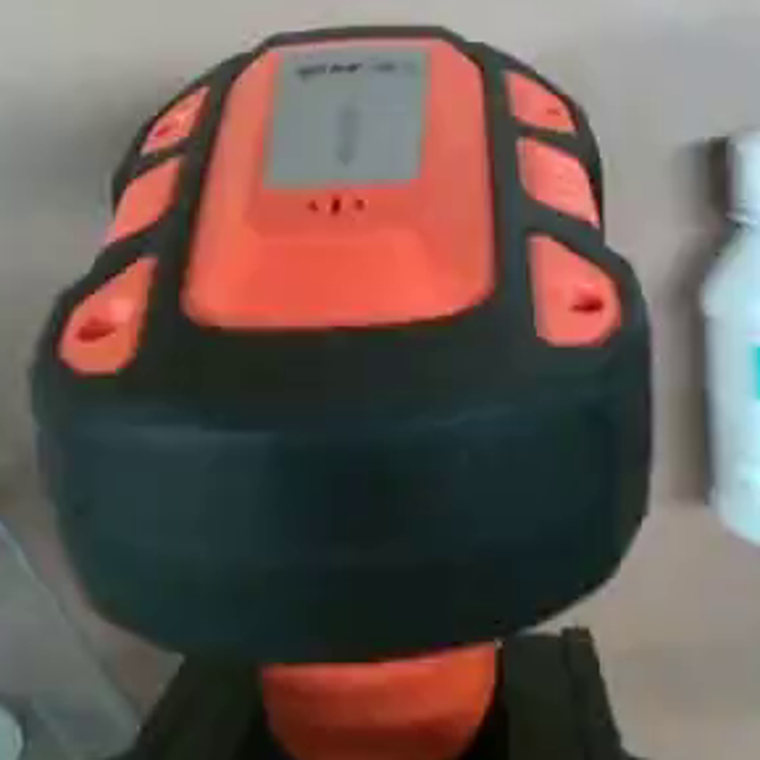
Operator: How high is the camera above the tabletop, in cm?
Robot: 25.6
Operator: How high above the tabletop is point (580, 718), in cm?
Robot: 15.7
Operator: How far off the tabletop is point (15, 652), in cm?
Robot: 0.0
